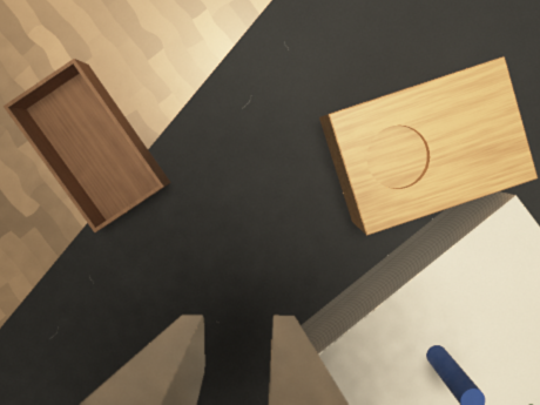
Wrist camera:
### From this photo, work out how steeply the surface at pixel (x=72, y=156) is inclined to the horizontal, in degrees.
0 deg

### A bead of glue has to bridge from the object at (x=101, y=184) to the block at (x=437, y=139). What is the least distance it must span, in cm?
8.0cm

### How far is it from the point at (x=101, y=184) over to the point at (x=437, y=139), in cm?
16.0cm

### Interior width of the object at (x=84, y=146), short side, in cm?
3.5cm

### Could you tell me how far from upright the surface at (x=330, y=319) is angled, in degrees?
0 deg

